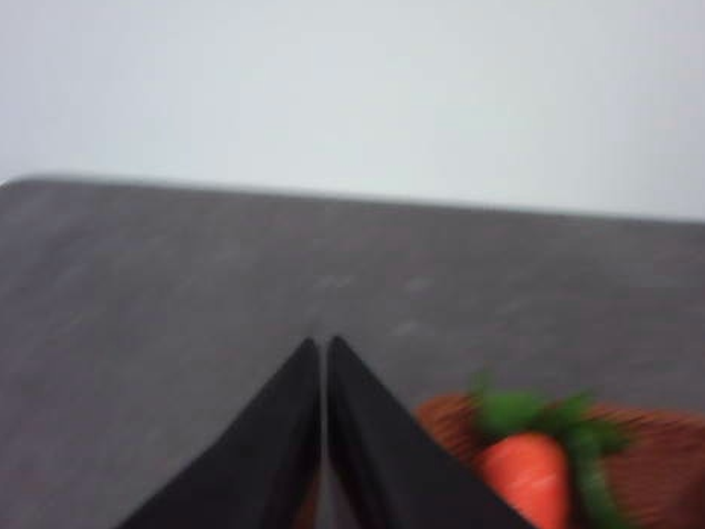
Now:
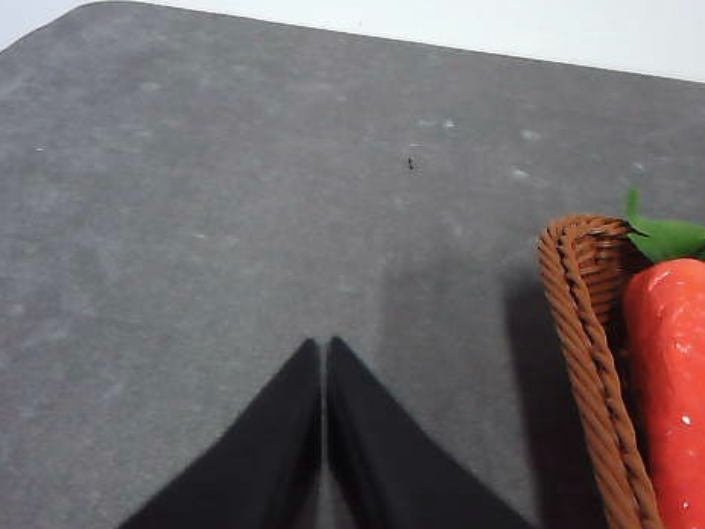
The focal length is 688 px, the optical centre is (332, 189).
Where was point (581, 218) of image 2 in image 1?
[440, 401]
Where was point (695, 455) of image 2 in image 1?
out of view
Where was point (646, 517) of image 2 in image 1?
out of view
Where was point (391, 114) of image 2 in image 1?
[294, 278]
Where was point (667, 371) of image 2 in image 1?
out of view
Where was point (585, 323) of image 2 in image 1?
hidden
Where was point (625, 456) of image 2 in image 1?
out of view
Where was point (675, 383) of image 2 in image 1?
out of view
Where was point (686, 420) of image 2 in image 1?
out of view
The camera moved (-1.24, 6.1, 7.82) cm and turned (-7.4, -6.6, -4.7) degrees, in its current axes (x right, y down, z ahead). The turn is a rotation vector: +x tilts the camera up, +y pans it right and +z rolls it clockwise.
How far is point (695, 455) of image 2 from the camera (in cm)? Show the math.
Same point in image 1: out of view, so can't triangulate
Depth ≈ 23.1 cm
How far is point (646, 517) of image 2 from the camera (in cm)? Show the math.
Same point in image 1: out of view, so can't triangulate
Depth ≈ 18.2 cm
